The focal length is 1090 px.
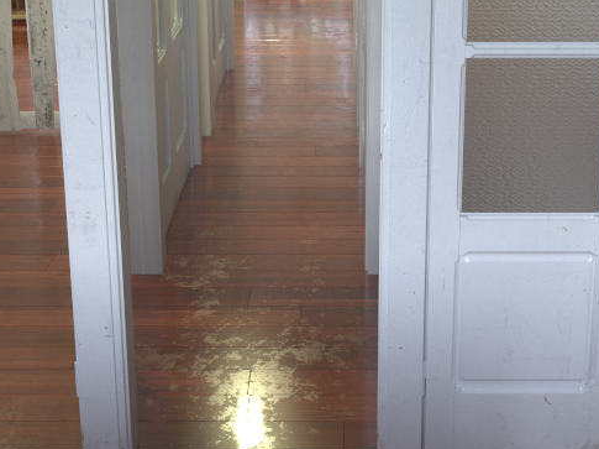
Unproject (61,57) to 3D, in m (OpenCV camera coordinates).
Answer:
(-0.58, -0.41, 2.67)

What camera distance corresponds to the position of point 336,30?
7.96m

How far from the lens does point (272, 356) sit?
3.65 metres

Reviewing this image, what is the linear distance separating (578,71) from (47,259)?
7.99 feet

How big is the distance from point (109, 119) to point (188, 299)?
139cm

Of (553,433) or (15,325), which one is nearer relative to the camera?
(553,433)

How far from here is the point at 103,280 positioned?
9.51 feet

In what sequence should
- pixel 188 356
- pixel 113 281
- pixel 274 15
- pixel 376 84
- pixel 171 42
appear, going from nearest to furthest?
pixel 113 281 < pixel 188 356 < pixel 376 84 < pixel 171 42 < pixel 274 15

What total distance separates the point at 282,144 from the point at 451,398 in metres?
2.76

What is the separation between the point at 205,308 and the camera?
3.96 metres

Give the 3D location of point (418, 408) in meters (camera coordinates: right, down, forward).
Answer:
(0.32, 0.49, 3.02)

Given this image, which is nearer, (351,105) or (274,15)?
(351,105)

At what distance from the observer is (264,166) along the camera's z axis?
5.29 metres

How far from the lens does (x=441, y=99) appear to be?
269cm

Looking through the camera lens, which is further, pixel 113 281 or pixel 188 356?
pixel 188 356

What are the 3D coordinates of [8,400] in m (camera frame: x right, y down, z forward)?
(-0.88, 0.52, 3.44)

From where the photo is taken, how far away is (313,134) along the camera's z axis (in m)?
5.74

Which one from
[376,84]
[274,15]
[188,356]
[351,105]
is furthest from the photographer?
[274,15]

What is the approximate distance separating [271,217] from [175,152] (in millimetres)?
505

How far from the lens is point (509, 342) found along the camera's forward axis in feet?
9.71

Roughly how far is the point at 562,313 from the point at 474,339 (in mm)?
241

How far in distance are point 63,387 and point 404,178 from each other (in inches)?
54.1

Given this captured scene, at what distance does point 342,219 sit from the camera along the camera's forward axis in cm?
468
